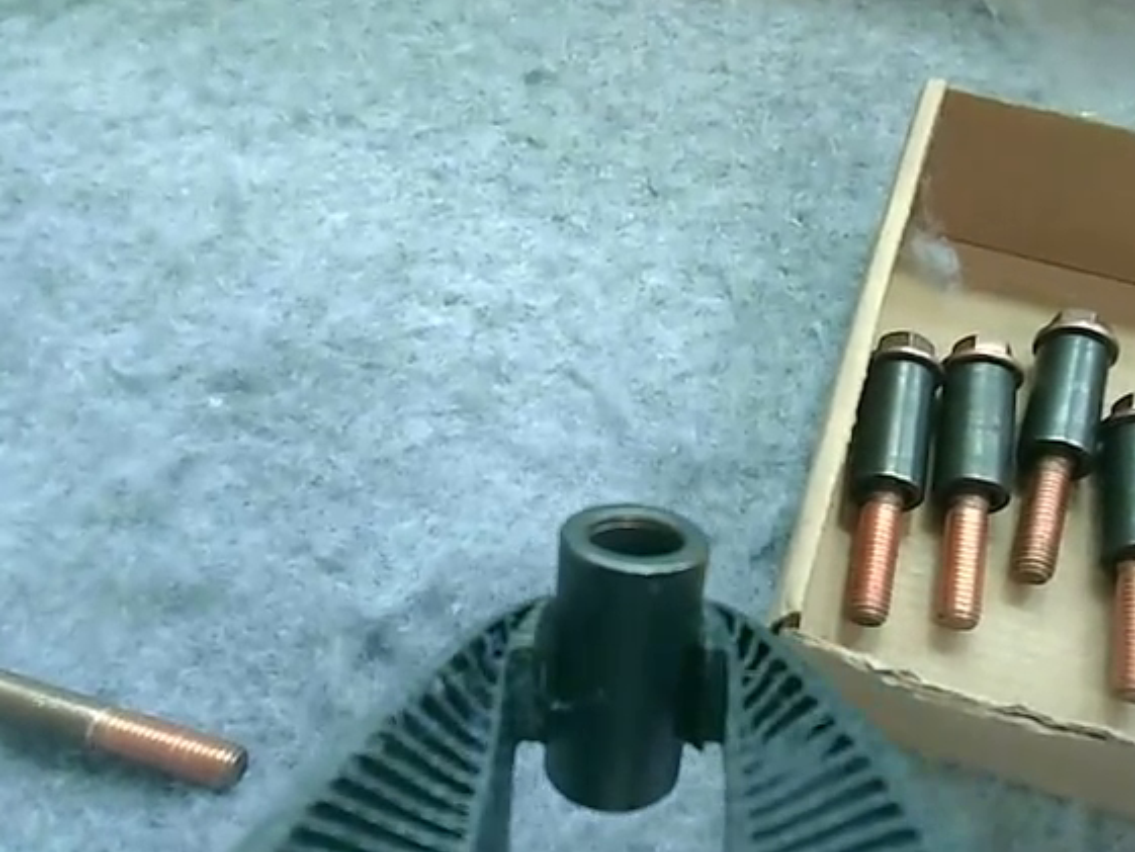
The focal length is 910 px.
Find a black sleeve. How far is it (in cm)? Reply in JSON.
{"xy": [624, 662], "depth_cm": 11.4}
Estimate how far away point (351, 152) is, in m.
0.28
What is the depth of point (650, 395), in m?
0.24
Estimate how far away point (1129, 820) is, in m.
0.19
